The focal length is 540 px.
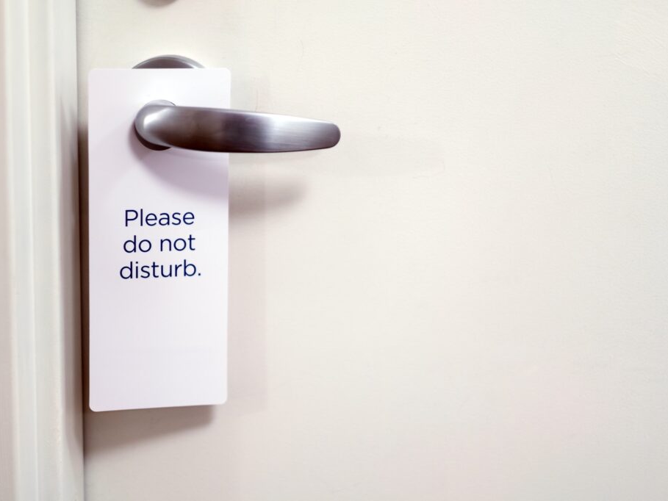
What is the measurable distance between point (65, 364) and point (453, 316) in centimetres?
24

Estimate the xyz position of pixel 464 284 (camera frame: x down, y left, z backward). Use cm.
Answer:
(2, -9, -37)

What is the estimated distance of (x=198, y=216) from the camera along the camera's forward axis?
0.32 metres

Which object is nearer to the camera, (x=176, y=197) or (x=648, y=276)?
(x=176, y=197)

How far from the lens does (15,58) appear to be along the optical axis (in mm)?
272

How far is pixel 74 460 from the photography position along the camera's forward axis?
12.9 inches

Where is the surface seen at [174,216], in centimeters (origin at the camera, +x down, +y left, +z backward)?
(-2, 9, -31)

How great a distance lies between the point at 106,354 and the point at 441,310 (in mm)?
212

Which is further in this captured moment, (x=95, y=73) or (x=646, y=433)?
(x=646, y=433)

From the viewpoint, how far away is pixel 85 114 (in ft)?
1.05

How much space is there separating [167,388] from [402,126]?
0.22 meters

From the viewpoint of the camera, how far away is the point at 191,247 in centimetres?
32

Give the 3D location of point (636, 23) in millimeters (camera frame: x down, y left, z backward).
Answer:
(-150, -200, -363)

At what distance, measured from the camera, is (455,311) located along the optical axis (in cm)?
37

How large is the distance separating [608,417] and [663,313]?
0.08 metres

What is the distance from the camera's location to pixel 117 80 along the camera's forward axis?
30 cm

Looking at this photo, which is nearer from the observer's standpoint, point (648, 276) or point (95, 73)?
point (95, 73)

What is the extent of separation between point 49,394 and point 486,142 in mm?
306

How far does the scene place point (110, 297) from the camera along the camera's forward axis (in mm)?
315

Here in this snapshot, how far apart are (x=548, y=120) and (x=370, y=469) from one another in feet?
0.87

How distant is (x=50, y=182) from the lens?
0.29 m
